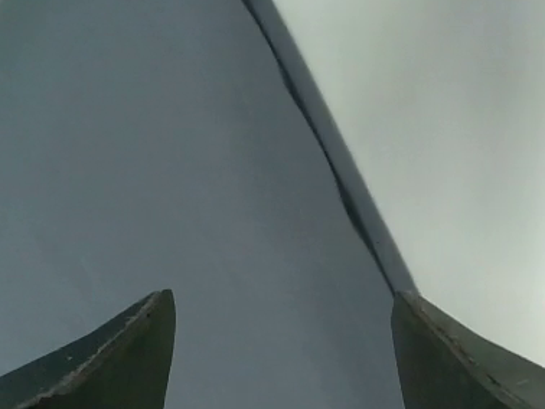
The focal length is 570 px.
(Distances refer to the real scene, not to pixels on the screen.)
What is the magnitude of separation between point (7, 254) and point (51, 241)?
47mm

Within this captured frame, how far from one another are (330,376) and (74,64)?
21.5 cm

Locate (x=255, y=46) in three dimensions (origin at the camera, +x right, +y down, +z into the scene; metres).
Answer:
(-0.007, -0.071, 0.258)

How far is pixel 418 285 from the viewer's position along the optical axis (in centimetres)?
24.2

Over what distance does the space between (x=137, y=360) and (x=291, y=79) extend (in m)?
0.174

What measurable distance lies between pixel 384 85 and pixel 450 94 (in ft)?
0.089

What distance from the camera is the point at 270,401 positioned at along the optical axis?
11.58 inches

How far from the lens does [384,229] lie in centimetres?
24.5

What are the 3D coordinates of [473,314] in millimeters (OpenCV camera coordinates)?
(84, 46, 233)

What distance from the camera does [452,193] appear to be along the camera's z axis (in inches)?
9.00

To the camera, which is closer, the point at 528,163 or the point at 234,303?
the point at 528,163

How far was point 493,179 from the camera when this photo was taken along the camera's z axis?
0.220m

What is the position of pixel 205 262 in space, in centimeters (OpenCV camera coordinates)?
(-3.5, 3.0, 29.7)

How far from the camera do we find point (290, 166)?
10.28 inches

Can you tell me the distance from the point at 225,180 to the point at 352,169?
67mm

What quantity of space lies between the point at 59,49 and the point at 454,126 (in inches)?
8.58

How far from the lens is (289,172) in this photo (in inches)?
10.32

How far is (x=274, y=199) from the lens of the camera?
0.882 feet

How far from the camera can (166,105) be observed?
0.289 meters

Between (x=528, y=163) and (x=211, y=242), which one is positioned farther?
(x=211, y=242)
